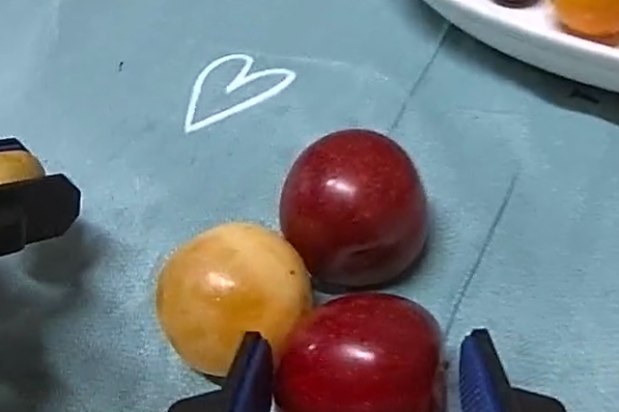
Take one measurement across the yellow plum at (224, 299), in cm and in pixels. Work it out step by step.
Physical span ≈ 3.8 cm
Edge pixels: (159, 323), (306, 269)
Apparent span = √((306 - 159)² + (323 - 269)²) = 157 px
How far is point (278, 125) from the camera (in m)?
0.216
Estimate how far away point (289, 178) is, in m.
0.157
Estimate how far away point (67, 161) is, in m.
0.211
